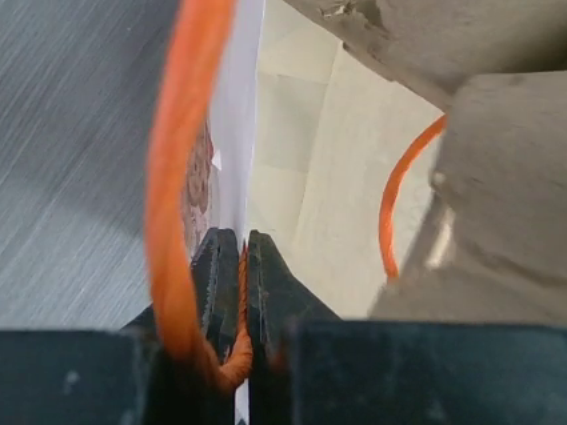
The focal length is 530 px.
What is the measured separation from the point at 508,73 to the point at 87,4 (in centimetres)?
31.9

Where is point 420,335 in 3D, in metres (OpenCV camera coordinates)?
(0.009, 0.008, 0.036)

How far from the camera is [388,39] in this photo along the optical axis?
0.11m

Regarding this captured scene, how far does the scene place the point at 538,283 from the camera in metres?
0.08

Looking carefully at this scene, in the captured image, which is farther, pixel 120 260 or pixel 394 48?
pixel 120 260

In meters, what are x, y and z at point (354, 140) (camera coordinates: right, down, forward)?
(0.056, -0.058, 0.424)

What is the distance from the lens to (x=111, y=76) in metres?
0.35

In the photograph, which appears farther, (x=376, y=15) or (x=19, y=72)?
(x=19, y=72)

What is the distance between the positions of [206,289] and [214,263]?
0.050ft

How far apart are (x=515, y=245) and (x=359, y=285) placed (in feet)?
1.23

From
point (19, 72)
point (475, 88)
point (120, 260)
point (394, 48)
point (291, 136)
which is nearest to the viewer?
point (475, 88)

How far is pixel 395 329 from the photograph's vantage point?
0.04 meters

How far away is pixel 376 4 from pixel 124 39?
0.28 meters

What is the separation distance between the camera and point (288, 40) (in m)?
0.39

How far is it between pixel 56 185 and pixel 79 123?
0.05m

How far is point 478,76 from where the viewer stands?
0.09 meters

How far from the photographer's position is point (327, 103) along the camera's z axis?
16.12 inches

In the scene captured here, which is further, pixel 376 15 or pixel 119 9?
pixel 119 9

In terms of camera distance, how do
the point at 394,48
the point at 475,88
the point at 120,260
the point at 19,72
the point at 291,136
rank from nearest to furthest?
the point at 475,88 → the point at 394,48 → the point at 19,72 → the point at 120,260 → the point at 291,136

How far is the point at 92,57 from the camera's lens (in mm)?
344

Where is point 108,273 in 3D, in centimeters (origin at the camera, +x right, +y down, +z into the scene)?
(-12.8, 4.5, 38.1)

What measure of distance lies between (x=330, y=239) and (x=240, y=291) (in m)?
0.34

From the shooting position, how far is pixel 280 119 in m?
0.40
